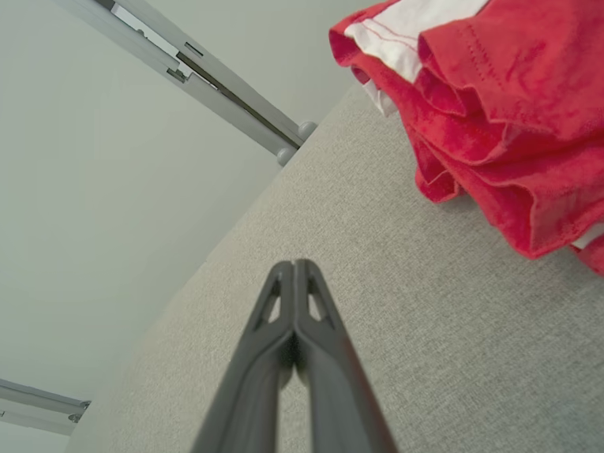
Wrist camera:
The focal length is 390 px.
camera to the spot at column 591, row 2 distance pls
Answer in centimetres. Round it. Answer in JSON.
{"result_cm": 15}
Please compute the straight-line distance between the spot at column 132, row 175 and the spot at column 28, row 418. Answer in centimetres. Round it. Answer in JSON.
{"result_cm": 74}
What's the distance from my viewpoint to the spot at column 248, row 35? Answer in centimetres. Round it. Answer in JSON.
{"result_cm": 69}
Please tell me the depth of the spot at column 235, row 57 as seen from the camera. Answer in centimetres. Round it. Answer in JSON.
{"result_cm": 71}
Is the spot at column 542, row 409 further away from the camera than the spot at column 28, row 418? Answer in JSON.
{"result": false}
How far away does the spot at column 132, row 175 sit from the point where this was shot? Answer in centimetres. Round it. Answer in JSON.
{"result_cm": 79}
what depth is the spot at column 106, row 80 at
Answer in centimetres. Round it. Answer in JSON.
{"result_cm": 69}
